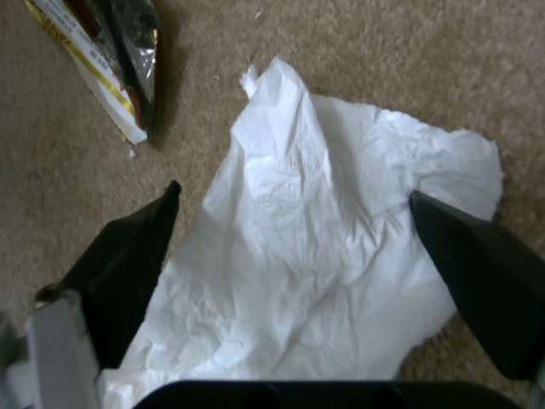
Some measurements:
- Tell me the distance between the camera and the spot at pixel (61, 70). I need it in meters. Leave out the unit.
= 0.175
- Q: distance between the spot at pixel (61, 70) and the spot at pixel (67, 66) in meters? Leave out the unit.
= 0.006
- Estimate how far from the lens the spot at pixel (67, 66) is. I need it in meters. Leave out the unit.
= 0.173
